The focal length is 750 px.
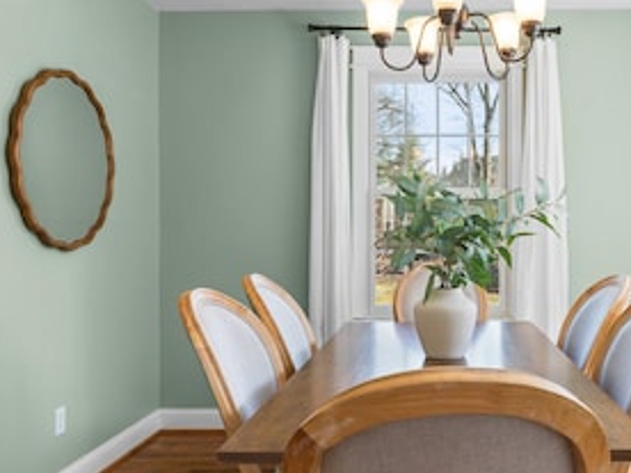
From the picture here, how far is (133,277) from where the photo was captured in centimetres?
431

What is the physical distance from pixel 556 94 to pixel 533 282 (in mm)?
1079

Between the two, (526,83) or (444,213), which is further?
(526,83)

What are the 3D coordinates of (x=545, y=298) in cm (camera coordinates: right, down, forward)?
(130, 35, 407)

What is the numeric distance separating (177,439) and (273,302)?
207 centimetres

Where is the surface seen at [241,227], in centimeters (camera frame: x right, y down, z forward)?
(-41, -6, 454)

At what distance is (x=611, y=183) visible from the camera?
4134 millimetres

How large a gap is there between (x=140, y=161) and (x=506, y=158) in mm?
2085

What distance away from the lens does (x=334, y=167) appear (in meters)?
4.31

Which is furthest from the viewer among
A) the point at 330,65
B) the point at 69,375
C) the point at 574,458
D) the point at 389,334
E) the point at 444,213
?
the point at 330,65

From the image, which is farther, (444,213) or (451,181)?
(451,181)

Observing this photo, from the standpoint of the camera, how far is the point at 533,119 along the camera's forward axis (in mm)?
4120

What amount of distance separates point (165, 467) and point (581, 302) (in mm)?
2289

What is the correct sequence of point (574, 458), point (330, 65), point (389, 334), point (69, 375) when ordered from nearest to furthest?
1. point (574, 458)
2. point (389, 334)
3. point (69, 375)
4. point (330, 65)

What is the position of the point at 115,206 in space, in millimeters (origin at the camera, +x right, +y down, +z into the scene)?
(-1006, -156, 4113)

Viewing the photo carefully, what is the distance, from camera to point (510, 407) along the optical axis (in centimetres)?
98

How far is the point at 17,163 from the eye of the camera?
315cm

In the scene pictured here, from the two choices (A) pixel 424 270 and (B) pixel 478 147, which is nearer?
(A) pixel 424 270

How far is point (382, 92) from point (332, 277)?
1.16 metres

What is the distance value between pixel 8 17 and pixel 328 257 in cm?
197

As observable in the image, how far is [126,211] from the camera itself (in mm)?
4250

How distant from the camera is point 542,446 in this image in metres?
1.05

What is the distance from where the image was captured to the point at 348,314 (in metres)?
4.30
